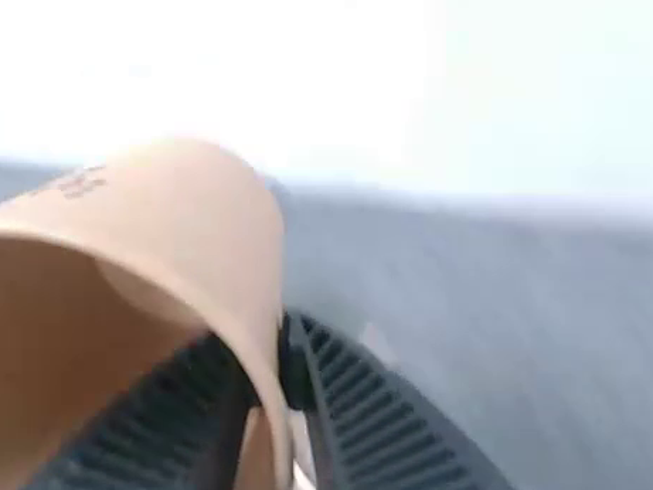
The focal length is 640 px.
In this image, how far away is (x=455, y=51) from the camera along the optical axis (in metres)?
0.48

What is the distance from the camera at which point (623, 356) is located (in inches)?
17.76

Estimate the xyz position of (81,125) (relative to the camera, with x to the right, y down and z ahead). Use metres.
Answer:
(-0.225, -0.110, 0.583)

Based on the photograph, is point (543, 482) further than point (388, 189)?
No

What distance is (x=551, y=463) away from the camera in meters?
0.40

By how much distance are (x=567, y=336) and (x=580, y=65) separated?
0.670 feet

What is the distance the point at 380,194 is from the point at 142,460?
0.50 m

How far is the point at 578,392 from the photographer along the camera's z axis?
17.08 inches

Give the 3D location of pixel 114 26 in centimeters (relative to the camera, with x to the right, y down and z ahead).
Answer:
(-17.0, -17.6, 50.5)

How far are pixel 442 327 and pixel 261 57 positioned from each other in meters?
0.26

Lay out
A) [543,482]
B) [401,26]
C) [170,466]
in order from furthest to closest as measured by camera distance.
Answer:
[401,26] > [543,482] > [170,466]

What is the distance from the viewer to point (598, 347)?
456mm

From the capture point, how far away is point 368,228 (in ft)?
1.79

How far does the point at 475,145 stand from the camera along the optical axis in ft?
1.79

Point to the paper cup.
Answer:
(71, 312)

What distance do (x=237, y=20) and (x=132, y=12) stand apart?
84 mm

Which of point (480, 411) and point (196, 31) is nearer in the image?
point (480, 411)

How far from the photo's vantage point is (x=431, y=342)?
1.531 ft
